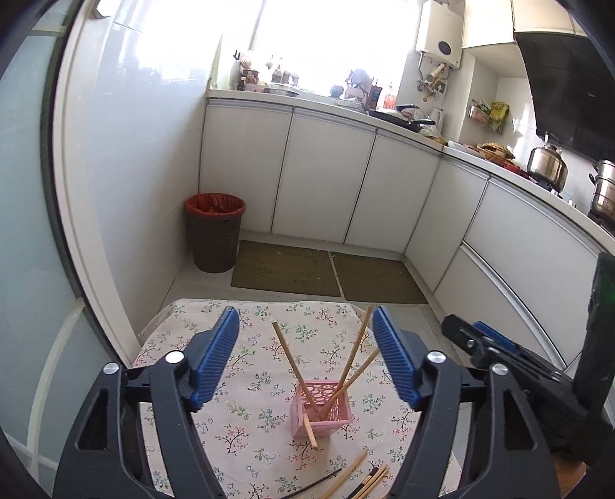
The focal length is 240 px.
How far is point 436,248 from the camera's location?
109.3 centimetres

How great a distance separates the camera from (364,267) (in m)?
1.315

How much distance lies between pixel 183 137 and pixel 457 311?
1.342 meters

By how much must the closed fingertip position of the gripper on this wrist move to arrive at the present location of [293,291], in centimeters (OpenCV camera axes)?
(-6.1, 14.1, 89.9)

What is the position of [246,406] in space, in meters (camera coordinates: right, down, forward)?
(-0.108, 0.275, 0.345)

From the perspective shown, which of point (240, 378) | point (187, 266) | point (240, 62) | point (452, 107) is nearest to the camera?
point (240, 378)

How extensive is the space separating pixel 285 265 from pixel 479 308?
36.31 inches

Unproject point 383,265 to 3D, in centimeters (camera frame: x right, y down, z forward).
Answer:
(45.1, 8.6, 137.4)

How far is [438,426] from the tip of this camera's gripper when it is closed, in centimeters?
9.3

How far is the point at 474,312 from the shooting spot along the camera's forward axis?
2.541 ft

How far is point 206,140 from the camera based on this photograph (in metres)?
0.944

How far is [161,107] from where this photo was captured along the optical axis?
50.0 centimetres

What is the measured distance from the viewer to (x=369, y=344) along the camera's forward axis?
20.42 inches

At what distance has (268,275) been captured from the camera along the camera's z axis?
1.089 metres

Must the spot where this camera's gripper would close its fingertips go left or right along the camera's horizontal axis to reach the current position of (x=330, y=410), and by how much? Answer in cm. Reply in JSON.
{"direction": "right", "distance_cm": 3.6}

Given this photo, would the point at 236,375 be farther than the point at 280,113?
No

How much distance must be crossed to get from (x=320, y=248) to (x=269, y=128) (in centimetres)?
71.6

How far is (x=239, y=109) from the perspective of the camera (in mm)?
887

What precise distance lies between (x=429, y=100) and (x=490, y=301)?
148.1cm

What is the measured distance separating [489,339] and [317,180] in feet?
3.528

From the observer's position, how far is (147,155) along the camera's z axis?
1.711ft

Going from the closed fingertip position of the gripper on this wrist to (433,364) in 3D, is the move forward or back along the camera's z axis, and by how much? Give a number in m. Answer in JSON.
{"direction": "back", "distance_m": 0.055}

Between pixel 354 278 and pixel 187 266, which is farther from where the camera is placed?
pixel 354 278

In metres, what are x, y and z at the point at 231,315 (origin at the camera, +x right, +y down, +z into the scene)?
(-0.039, 0.033, 0.113)

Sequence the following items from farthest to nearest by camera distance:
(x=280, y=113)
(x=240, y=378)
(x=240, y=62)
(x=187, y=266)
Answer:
(x=240, y=62), (x=187, y=266), (x=280, y=113), (x=240, y=378)

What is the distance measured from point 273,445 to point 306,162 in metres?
1.063

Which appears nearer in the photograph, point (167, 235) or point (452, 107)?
point (167, 235)
